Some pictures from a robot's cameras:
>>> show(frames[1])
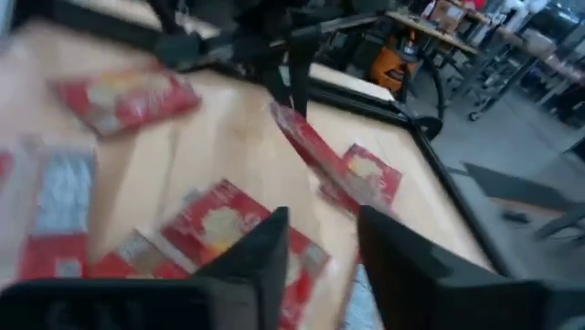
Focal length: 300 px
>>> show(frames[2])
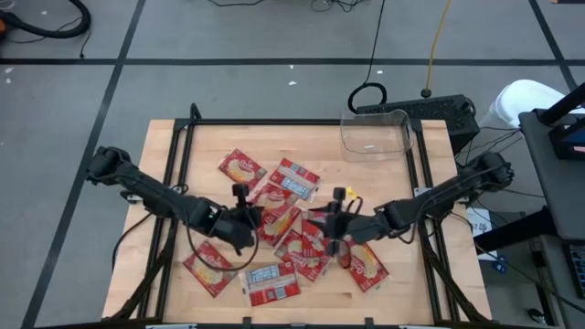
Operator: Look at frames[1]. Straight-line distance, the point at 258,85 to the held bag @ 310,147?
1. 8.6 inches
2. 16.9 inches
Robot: 2
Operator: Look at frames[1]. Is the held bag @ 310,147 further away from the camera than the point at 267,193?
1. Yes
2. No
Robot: 2
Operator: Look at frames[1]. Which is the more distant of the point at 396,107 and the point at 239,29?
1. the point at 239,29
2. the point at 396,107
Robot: 2
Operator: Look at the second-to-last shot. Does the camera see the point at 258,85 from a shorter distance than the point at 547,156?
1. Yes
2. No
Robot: 1
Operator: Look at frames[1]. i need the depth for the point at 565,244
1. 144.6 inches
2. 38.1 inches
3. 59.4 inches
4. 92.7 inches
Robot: 4
